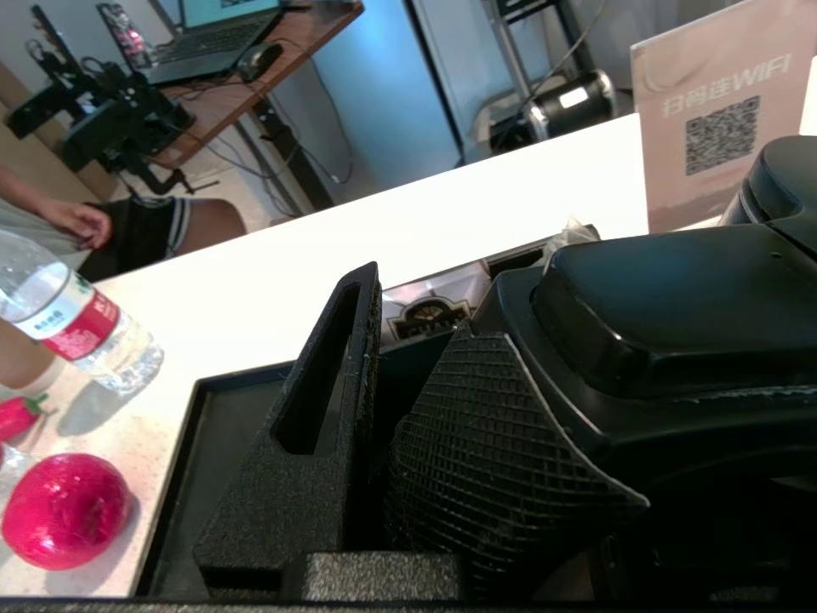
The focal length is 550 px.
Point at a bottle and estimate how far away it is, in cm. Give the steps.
Location: (19, 279)
Edges: (17, 326), (60, 261)
Size in pixels = √((60 - 17)² + (326 - 261)²) = 78 px
Real size ≈ 6.1 cm
Depth = focal length × real size / size in pixels = 550 × 6.1 / 78 = 43.0 cm
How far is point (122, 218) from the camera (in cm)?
118.7
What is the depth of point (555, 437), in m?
0.061
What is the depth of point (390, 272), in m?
0.518
